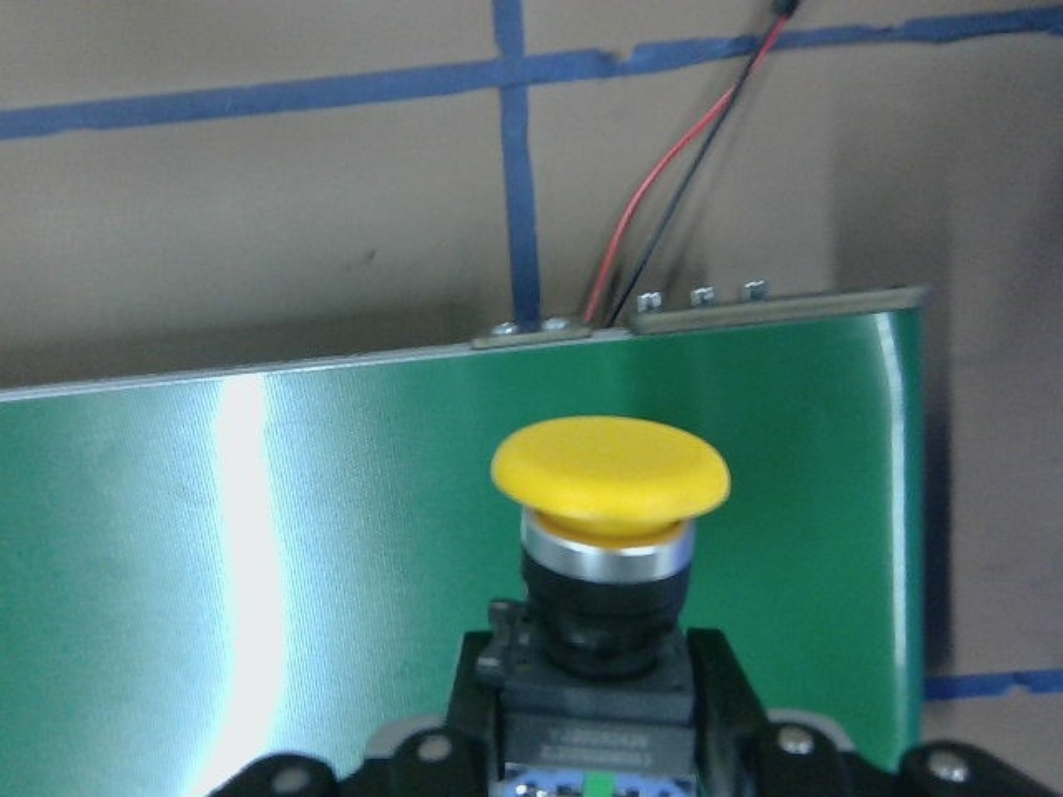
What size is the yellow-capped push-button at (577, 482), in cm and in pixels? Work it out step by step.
Actual size ≈ 4.3 cm
Edges: (495, 482), (728, 482)
Apparent size = 728 − 495 = 233 px
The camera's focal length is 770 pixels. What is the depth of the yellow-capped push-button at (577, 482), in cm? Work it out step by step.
Distance = focal length × actual size / apparent size = 770 × 4.3 / 233 = 14.2 cm
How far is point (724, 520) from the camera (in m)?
0.219
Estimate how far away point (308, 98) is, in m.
0.272
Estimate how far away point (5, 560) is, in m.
0.229
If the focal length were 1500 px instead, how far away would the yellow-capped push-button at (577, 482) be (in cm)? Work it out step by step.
Distance = focal length × actual size / apparent size = 1500 × 4.3 / 233 = 27.7 cm
